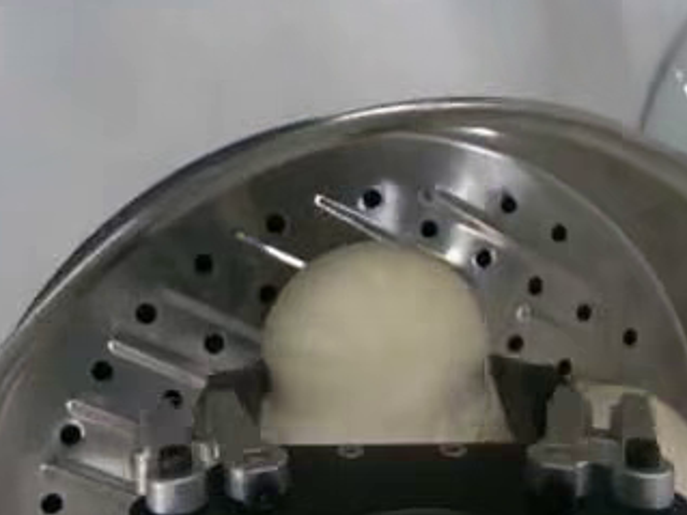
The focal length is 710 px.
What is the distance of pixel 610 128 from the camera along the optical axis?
0.19 meters

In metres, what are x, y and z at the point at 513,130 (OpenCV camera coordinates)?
(0.048, -0.036, 0.198)

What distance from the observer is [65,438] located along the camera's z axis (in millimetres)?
239

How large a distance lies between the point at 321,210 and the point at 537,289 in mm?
94

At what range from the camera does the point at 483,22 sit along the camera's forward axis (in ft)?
1.37

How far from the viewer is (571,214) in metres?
0.27

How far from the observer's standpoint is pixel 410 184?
0.839ft

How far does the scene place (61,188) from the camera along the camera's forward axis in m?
0.37

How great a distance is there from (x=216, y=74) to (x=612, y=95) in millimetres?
248

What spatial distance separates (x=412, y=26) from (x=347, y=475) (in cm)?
31.0

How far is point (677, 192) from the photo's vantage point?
210 mm

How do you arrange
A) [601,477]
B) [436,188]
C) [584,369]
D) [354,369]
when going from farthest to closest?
[584,369]
[436,188]
[354,369]
[601,477]

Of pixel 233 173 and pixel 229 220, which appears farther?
pixel 229 220

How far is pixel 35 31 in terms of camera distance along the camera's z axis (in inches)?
14.05

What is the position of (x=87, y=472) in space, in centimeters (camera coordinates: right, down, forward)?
(-8.5, 7.1, 24.1)

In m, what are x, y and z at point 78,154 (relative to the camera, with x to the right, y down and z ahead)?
(-0.137, -0.054, 0.367)

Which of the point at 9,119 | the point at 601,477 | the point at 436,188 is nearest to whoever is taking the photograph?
the point at 601,477

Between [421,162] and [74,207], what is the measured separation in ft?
0.67

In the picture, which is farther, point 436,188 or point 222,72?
point 222,72

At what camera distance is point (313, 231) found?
250mm

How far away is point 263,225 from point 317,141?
0.07 m

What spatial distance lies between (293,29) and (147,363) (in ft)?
0.74

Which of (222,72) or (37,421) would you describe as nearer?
(37,421)
